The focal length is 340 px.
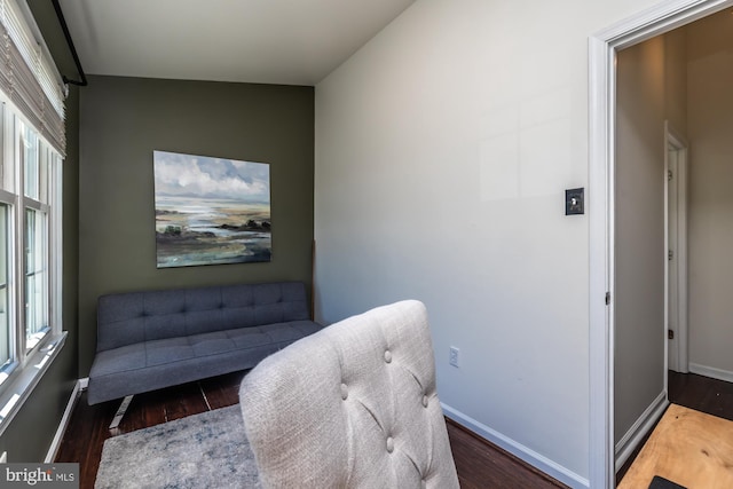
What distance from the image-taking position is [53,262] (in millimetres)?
2045

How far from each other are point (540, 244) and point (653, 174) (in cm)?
112

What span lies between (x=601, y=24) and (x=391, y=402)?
1.79 m

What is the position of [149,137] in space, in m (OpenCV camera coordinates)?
(-1.83, -0.90, 2.82)

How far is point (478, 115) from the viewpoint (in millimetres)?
1963

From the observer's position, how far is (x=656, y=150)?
217 centimetres

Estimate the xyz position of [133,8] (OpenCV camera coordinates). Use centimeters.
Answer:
(-131, -132, 188)

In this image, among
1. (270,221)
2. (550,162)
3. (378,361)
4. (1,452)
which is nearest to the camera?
(378,361)

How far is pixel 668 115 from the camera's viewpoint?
2.40 m

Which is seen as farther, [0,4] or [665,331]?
[665,331]

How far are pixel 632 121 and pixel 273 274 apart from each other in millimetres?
3069

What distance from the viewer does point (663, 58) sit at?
2.28 metres

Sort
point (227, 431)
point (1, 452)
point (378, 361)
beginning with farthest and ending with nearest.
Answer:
point (227, 431), point (1, 452), point (378, 361)

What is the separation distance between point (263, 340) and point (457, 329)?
1512 millimetres

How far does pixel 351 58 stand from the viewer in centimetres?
306

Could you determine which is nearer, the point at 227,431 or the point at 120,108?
the point at 227,431

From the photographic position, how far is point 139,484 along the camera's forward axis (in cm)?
162

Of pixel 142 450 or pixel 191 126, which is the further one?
pixel 191 126

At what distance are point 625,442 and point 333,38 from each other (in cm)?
331

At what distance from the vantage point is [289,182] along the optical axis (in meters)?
3.52

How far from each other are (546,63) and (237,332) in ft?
9.24

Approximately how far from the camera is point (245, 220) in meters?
3.26

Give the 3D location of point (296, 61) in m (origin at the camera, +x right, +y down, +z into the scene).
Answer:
(-0.61, -1.60, 2.92)
